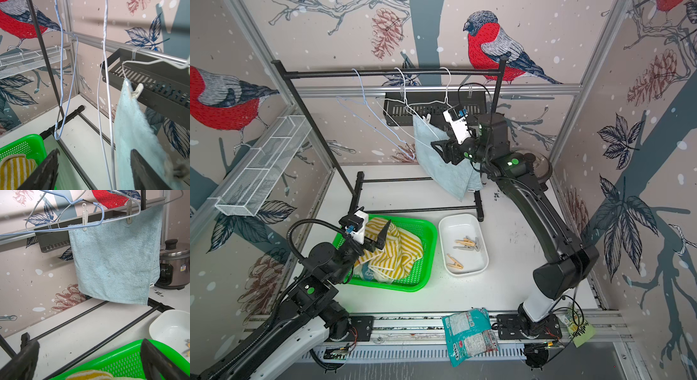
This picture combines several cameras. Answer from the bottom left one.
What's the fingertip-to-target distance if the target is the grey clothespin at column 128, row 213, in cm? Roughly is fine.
Approximately 36 cm.

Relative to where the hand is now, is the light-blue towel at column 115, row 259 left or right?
The answer is right.

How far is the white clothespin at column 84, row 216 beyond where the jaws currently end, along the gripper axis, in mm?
That'd be 340 mm.

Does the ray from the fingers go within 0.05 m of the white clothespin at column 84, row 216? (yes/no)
no

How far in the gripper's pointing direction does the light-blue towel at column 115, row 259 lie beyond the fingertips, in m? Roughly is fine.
The light-blue towel at column 115, row 259: 0.33 m.

